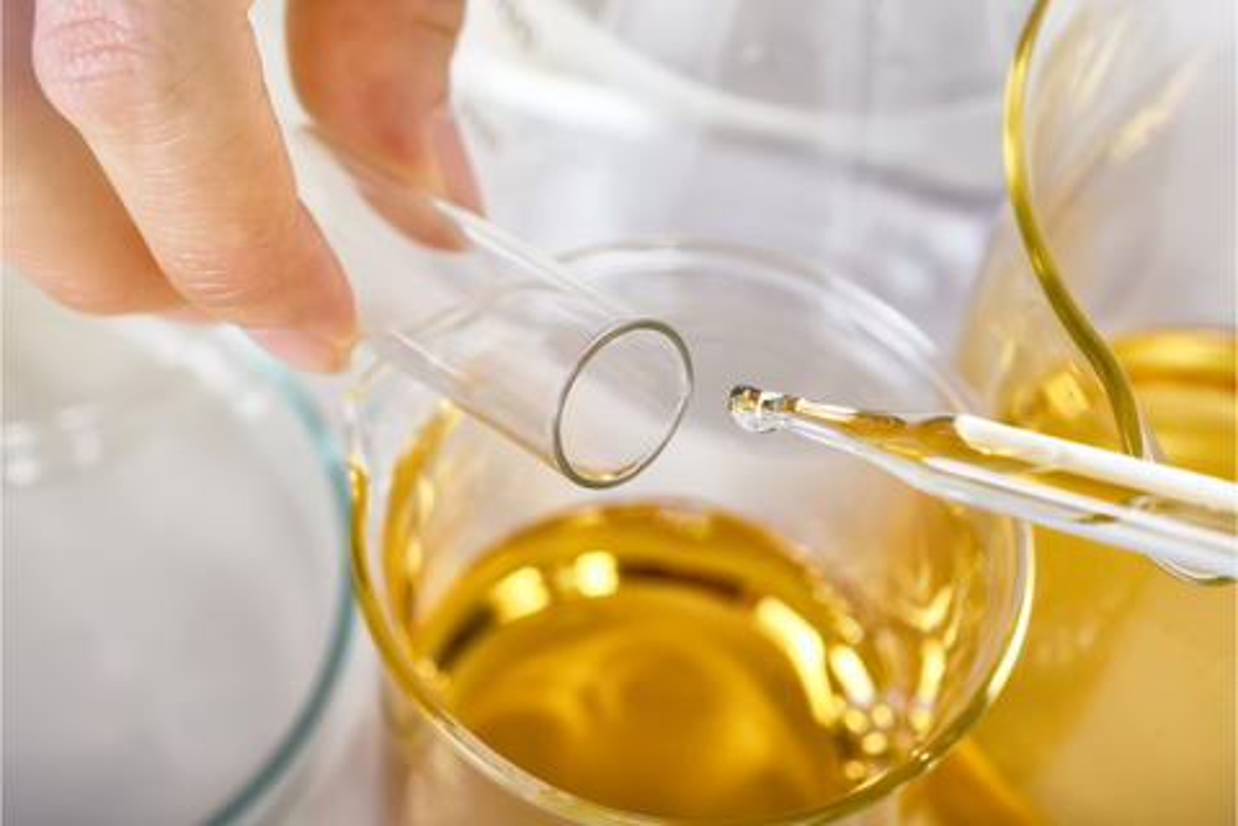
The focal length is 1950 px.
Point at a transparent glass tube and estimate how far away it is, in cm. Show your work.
Pixel: (496, 321)
Endpoints: (290, 145), (661, 445)
Size in the image = sqrt((661 - 290)^2 + (445 - 145)^2) = 477 px
Actual size: about 4.2 cm
Depth = focal length * actual size / size in the image = 1950 * 4.2 / 477 = 17.2 cm
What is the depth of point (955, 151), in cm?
24.3
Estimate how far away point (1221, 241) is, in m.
0.208
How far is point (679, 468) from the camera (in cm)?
20.6
